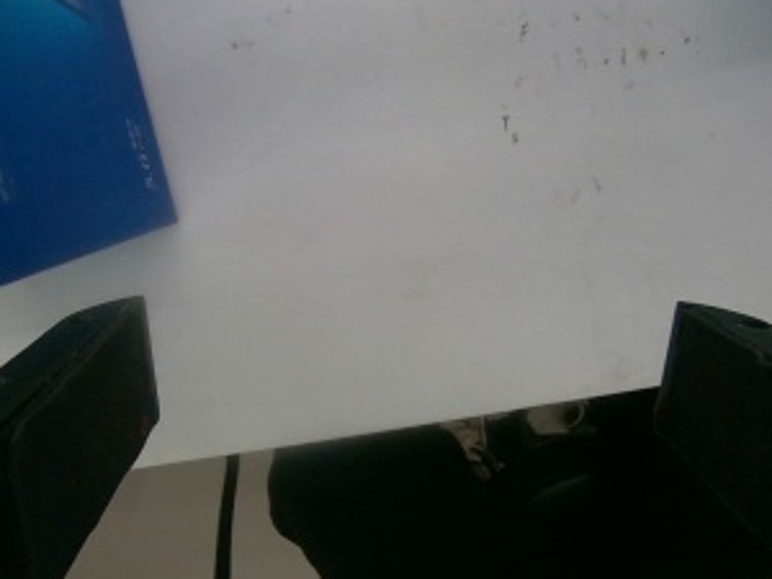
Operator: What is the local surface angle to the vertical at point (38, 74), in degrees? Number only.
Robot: 0
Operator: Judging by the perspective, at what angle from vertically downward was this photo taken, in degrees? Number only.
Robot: 14
